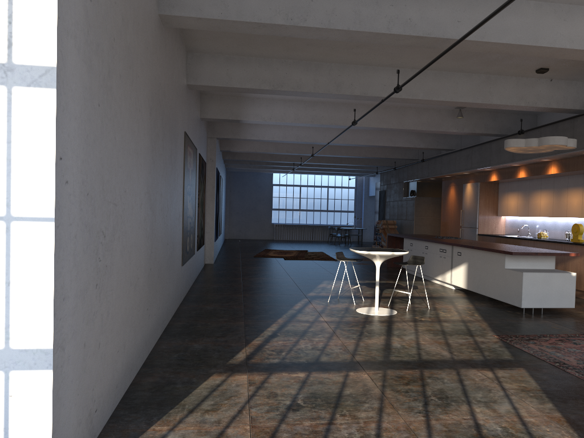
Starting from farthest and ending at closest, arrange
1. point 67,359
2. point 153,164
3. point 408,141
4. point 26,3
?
point 408,141 > point 153,164 > point 67,359 > point 26,3

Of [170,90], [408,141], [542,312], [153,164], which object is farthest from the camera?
[408,141]

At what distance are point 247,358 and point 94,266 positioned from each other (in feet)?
7.73

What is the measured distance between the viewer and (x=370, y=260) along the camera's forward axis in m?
16.2

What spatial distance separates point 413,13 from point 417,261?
3.96 metres

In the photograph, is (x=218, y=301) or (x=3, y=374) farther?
(x=218, y=301)

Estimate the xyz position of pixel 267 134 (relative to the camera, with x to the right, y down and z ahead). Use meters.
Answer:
(-1.29, -2.65, 13.99)

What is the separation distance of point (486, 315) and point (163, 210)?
4.98 m

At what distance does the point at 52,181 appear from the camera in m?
2.38

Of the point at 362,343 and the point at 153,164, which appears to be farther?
the point at 362,343

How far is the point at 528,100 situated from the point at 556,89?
57cm

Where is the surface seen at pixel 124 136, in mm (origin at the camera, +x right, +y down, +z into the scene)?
(-1416, -702, 3772)

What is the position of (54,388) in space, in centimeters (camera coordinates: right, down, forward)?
(-125, 77, 244)

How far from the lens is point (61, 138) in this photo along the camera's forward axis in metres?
2.45

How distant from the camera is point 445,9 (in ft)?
18.4

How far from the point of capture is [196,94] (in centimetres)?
986

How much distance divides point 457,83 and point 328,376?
6.10 meters

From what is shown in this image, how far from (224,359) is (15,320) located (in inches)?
111

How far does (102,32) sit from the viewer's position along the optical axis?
3.13m

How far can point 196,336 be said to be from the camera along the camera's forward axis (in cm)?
589

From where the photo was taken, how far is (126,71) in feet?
12.5

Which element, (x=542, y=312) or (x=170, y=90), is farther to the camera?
(x=542, y=312)

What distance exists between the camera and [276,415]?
3.66 m
